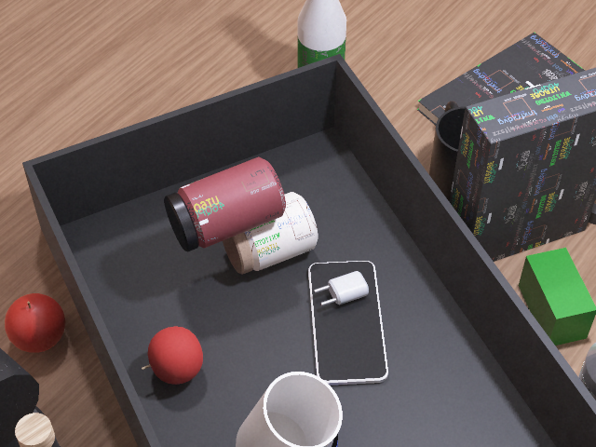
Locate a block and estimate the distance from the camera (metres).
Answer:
[557, 296], 1.243 metres

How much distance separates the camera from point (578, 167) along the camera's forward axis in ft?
4.126

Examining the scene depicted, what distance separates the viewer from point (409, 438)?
1.198m

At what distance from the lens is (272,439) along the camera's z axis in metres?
1.044

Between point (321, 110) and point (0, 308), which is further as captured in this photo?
point (321, 110)

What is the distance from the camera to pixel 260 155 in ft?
4.725

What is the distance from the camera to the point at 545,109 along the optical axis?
1189 mm

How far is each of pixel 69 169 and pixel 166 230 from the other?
0.138 metres

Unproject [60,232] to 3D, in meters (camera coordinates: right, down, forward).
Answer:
(-0.253, 0.009, 1.217)

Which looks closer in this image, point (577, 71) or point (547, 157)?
point (547, 157)

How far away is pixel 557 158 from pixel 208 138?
1.364 ft

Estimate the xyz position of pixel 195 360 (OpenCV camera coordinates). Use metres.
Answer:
(-0.108, 0.145, 1.203)

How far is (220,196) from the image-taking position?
48.01 inches

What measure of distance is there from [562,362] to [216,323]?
1.277 feet

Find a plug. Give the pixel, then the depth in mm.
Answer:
[345,288], 1280 mm

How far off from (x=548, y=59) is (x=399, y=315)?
45.7 centimetres

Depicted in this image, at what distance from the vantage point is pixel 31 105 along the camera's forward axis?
149.7 cm

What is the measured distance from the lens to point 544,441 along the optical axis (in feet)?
3.921

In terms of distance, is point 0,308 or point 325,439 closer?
point 325,439
